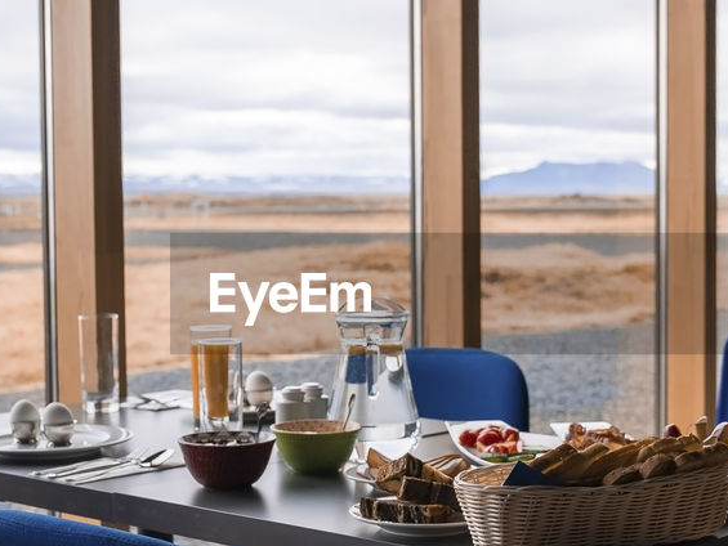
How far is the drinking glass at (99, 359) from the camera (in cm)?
211.7
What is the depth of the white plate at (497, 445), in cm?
180.6
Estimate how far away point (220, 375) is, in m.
1.927
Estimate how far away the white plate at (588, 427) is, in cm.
179.7
